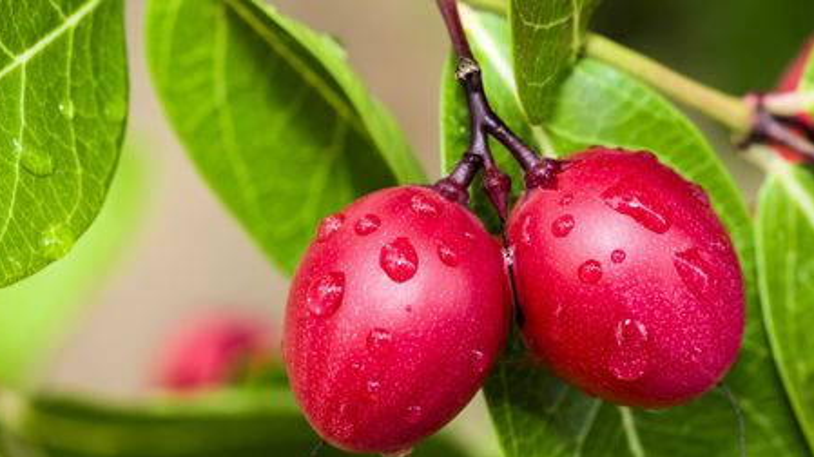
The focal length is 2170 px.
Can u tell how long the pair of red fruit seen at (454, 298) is 3.7 cm
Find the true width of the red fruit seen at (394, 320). 1.7 cm
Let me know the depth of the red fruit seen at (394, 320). 17.1 cm
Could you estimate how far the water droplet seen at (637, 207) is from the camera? 17.6 cm
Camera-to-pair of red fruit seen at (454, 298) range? 17.1 cm
